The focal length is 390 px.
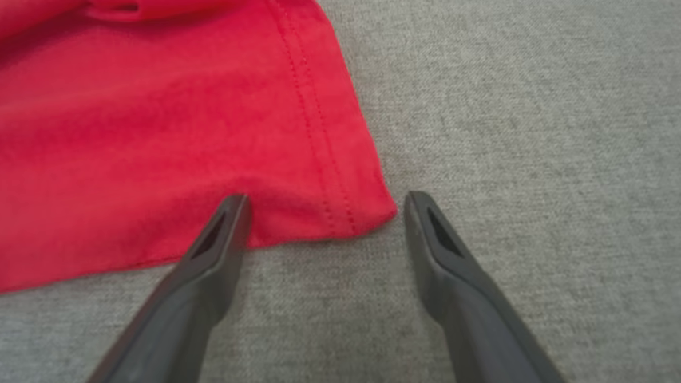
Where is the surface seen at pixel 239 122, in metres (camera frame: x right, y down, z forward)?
(-0.032, -0.022, 0.125)

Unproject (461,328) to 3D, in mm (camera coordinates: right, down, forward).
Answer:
(22, 25, 72)

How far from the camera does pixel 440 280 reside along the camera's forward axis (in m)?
0.080

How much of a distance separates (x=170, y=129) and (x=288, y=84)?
4.1 centimetres

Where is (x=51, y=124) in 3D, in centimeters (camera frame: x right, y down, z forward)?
(-9.2, -2.1, 12.2)

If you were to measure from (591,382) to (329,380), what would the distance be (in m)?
0.056

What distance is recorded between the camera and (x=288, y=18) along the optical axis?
147mm

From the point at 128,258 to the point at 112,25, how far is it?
101 millimetres

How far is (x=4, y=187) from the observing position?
0.114 meters

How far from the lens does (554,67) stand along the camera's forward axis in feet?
0.428

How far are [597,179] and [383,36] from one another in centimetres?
8.4

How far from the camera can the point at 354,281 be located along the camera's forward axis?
0.310 ft

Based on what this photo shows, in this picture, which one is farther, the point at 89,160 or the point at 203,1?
the point at 203,1

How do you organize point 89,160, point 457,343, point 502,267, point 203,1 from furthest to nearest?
point 203,1
point 89,160
point 502,267
point 457,343

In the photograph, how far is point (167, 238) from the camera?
0.107 m

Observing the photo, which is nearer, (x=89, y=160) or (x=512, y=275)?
(x=512, y=275)

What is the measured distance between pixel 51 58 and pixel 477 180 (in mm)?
157

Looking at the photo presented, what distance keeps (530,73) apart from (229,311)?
0.118 metres

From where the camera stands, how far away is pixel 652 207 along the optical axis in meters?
0.102

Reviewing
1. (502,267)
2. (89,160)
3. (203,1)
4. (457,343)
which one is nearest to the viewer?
(457,343)

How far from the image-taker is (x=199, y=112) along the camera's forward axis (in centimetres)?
12.6

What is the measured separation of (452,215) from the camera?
10.2cm

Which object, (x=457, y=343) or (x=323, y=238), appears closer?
(x=457, y=343)
